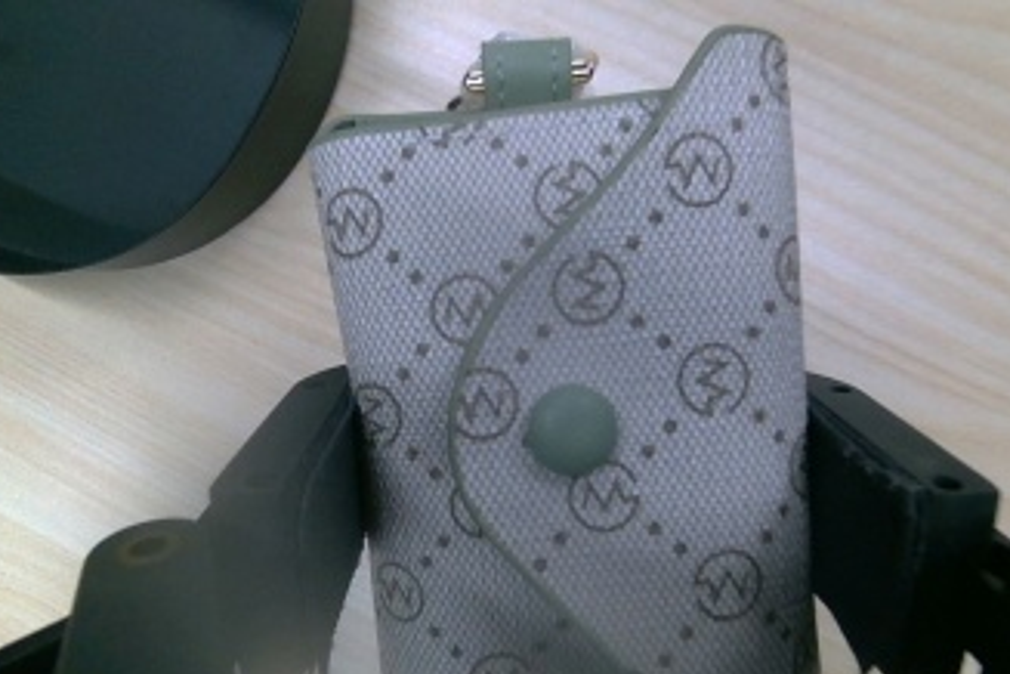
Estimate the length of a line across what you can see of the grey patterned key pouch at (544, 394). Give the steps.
Real size ≈ 5.3 cm
Edge pixels: (360, 405), (801, 381)
Size in the image = √((801 − 360)² + (405 − 381)²) = 442 px
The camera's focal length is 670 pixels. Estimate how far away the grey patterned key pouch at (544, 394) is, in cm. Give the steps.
Distance from the camera = focal length × real size / size in the image = 670 × 5.3 / 442 = 8.0 cm
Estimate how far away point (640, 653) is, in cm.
8.0
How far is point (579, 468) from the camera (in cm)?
7.6
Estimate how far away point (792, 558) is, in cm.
8.0
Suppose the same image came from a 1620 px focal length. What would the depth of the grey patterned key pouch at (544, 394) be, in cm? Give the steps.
Distance from the camera = focal length × real size / size in the image = 1620 × 5.3 / 442 = 19.4 cm
